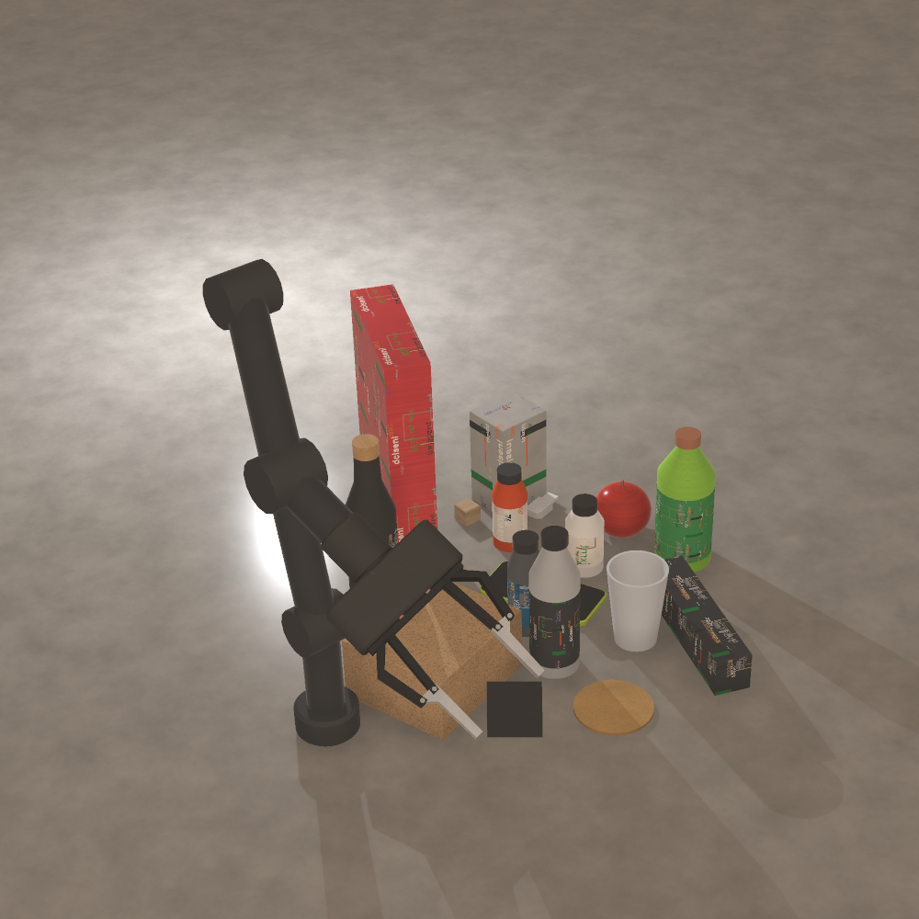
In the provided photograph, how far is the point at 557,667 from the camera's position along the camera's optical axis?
2.07 metres

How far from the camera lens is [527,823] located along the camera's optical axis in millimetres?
1887

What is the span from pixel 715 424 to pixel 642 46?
140.9cm

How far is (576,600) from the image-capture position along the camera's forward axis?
203.1 centimetres

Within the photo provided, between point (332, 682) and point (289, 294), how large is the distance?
1028 millimetres

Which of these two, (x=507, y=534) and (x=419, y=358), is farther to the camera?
(x=507, y=534)

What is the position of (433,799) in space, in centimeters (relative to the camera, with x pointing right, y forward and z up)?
(-2.7, 192.1, -35.3)

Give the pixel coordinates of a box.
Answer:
(705, 630)

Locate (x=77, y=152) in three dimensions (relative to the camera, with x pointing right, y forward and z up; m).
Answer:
(-0.688, 3.330, 0.554)

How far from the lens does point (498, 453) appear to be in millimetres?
2287

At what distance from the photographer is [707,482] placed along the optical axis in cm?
217.1

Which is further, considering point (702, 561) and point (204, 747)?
point (702, 561)

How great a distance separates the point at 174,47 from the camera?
375.5 centimetres

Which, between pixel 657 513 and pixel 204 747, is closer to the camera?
pixel 204 747

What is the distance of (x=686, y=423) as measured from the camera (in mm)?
2514

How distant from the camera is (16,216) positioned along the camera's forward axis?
3115 millimetres

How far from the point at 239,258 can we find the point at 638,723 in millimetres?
1259

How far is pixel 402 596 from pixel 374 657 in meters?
0.33
